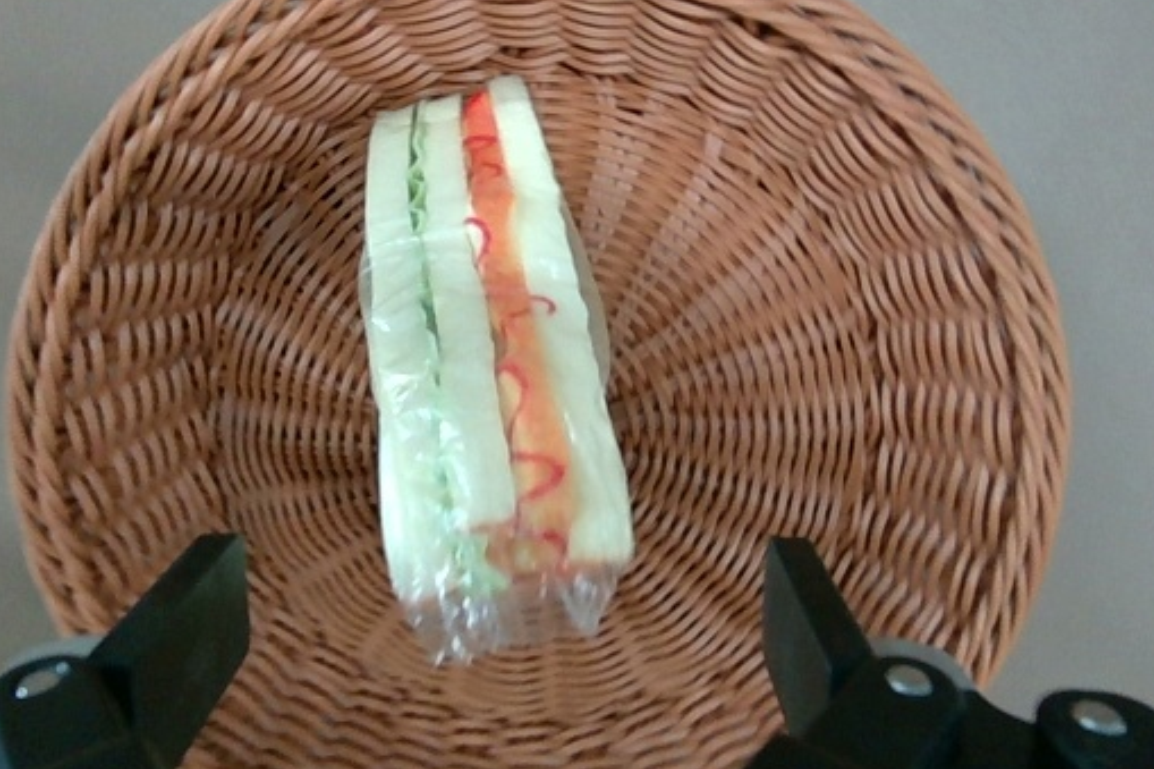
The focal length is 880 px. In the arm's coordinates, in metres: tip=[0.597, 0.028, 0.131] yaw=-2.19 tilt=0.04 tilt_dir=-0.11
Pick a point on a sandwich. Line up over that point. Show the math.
Sandwich: at (488, 368)
Where the gripper would land: (514, 536)
Gap right in the image ~ -0.007 m
Gap up in the image ~ 0.027 m
Image right, in the arm's axes = (cos(yaw), sin(yaw)) = (cos(-2.19), sin(-2.19)) = (-0.580, -0.814)
Image up, in the arm's axes = (-sin(yaw), cos(yaw)) = (0.814, -0.580)
Move = gap right * image right + gap up * image up = -0.007 * (-0.580, -0.814) + 0.027 * (0.814, -0.580) = (0.026, -0.010) m
Target = tip + move = (0.597, 0.028) + (0.026, -0.010) = (0.623, 0.018) m
Distance to move = sqrt(0.026**2 + (-0.010)**2) = 0.028 m
Lined up before moving (within 0.02 m)? 0.028 >= 0.02, so no
